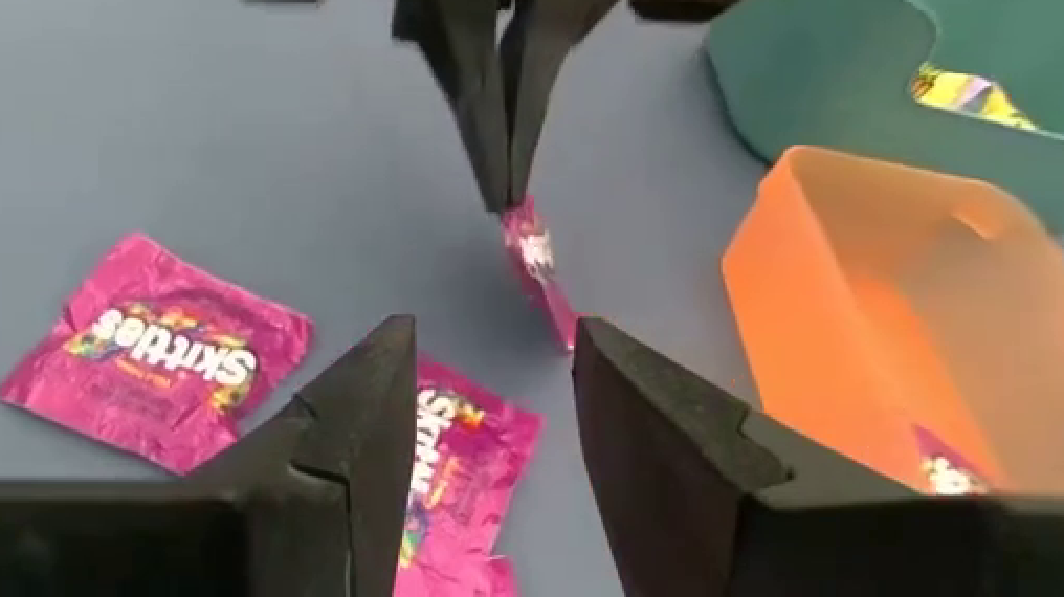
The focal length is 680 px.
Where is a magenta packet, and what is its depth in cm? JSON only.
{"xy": [166, 352], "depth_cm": 23.1}
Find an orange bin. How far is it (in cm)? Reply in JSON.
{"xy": [920, 323], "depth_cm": 33.5}
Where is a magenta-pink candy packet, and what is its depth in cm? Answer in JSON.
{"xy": [524, 227], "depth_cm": 23.1}
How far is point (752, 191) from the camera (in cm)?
37.8
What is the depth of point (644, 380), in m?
0.08
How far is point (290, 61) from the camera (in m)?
0.36
